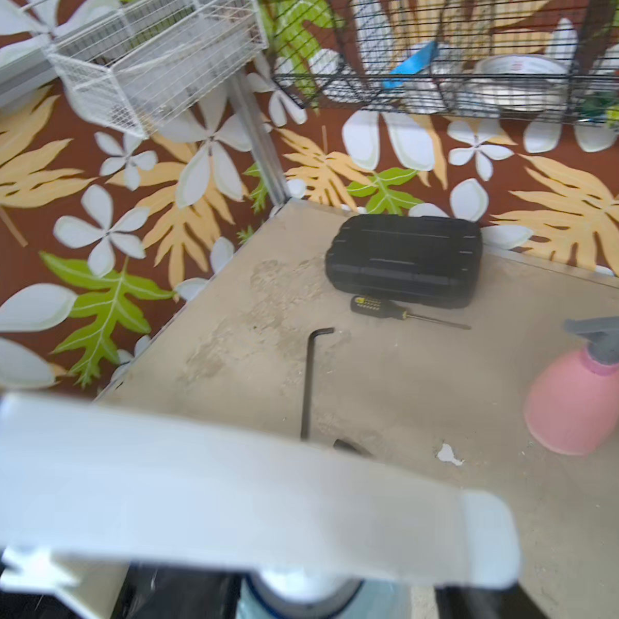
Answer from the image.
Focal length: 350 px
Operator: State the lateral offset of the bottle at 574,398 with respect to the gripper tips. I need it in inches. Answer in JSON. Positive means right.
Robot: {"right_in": 9.1}
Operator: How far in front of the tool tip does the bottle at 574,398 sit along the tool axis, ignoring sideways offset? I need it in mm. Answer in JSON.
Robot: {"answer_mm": 204}
